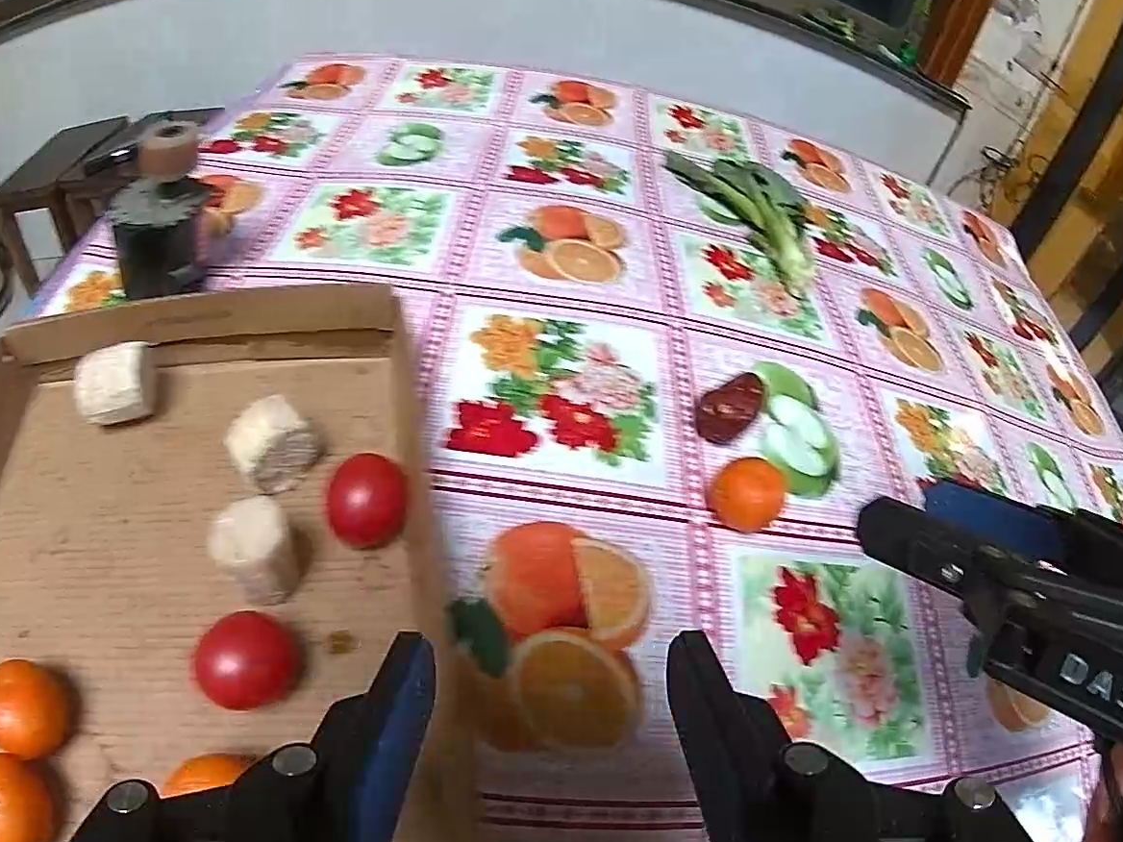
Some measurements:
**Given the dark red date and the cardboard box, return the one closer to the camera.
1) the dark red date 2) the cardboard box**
2

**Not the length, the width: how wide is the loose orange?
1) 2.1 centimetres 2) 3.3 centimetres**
2

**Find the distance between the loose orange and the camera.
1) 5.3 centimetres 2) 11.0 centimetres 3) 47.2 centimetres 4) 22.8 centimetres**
4

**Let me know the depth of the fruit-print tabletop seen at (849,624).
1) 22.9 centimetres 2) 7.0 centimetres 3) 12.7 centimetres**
1

